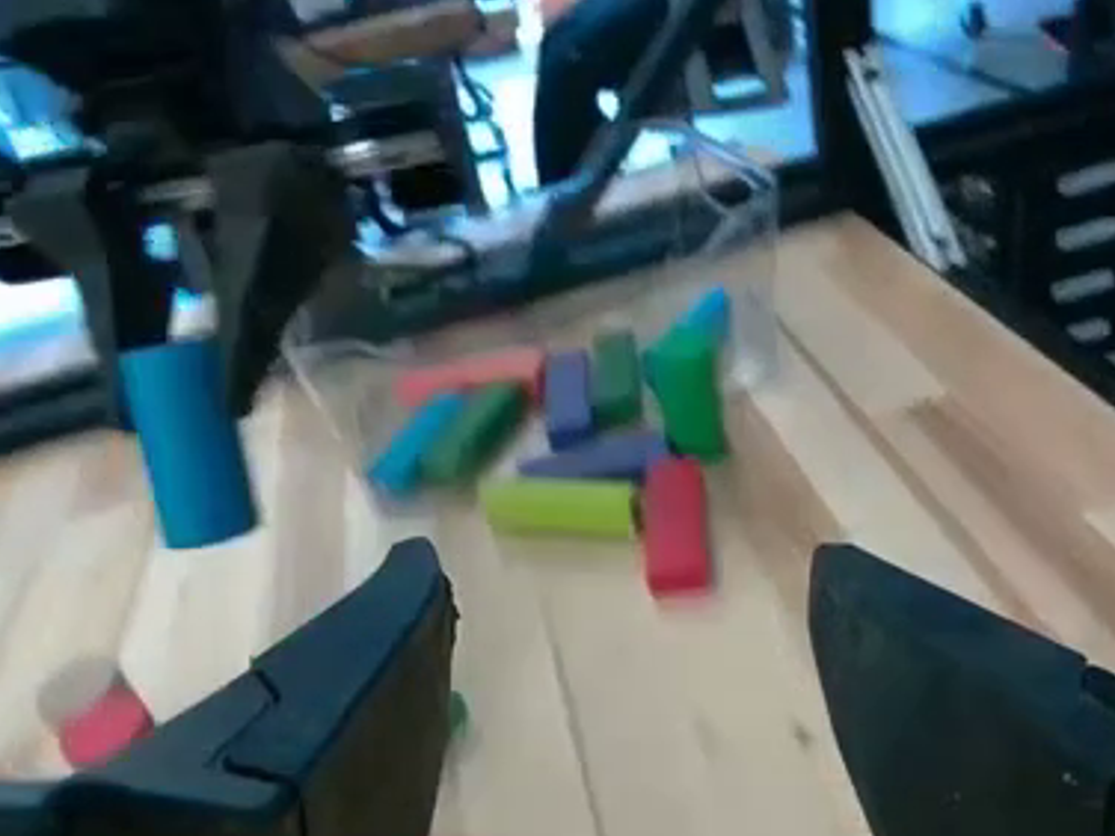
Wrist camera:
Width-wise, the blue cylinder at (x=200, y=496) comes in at 0.028 metres.
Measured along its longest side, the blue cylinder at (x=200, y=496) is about 0.060 metres.
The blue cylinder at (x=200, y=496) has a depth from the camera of 0.286 metres.
